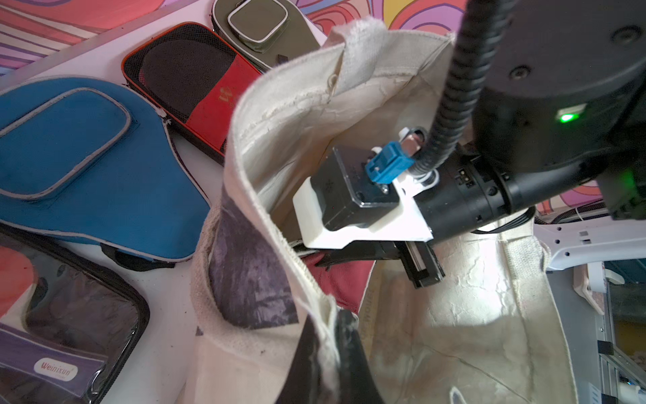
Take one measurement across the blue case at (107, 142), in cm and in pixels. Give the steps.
Actual size: about 20.1 cm
Edge pixels: (72, 240), (127, 88)
Size in the image = sqrt((127 - 72)^2 + (240 - 88)^2) = 162 px
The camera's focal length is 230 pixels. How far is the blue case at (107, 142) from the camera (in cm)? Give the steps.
Depth = focal length * actual size / size in the image = 230 * 20.1 / 162 = 28.5 cm
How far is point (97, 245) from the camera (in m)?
0.28
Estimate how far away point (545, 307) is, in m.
0.21
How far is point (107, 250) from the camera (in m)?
0.27
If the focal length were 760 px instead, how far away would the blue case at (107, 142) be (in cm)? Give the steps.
Depth = focal length * actual size / size in the image = 760 * 20.1 / 162 = 94.3 cm
